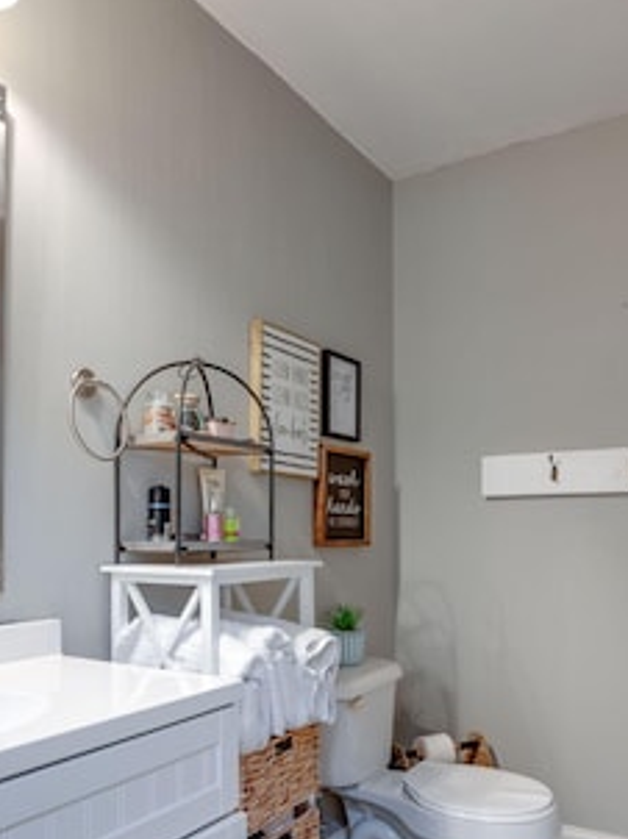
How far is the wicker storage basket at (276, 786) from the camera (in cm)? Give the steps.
Edges: (318, 725), (247, 832)
Physical span ≈ 26.5 cm
Apparent span = √((318 - 247)² + (832 - 725)²) = 128 px
Focal length ≈ 730 px
Depth = focal length × physical span / apparent span = 730 × 26.5 / 128 = 151.1 cm
